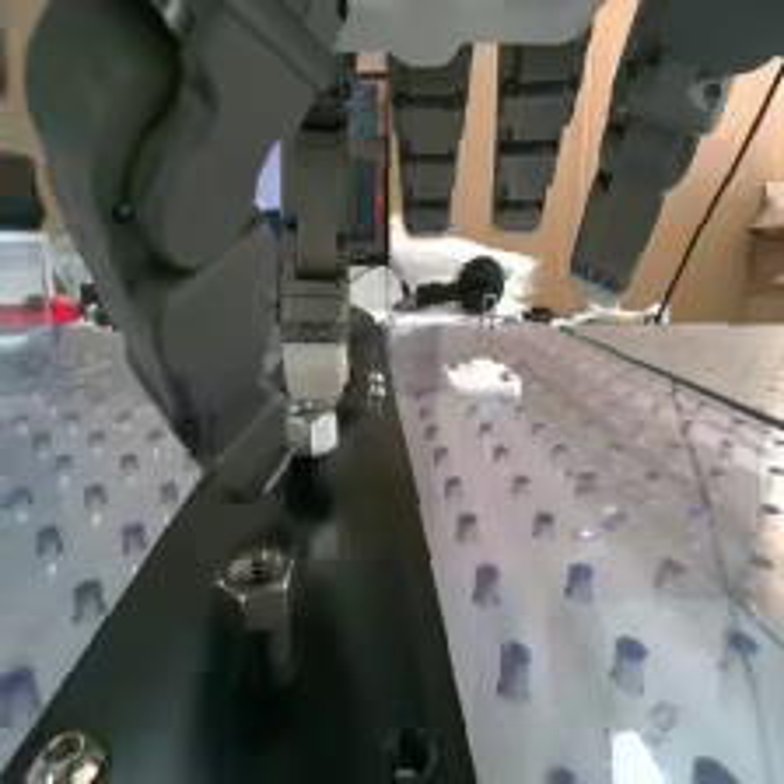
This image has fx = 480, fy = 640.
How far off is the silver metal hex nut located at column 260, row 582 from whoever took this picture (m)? Around 0.083 meters
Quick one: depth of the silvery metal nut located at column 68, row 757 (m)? Around 0.069 meters
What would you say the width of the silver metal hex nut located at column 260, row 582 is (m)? Around 0.012 meters
